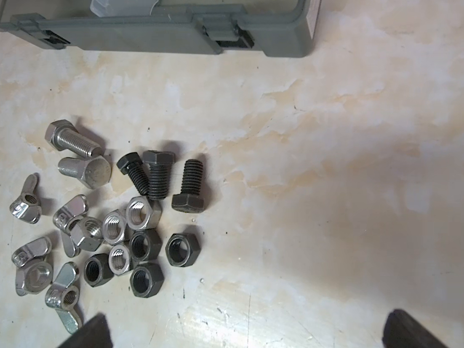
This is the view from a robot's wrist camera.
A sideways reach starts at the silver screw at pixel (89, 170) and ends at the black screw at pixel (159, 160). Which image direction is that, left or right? Right.
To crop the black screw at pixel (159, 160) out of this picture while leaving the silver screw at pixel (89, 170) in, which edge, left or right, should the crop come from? Right.
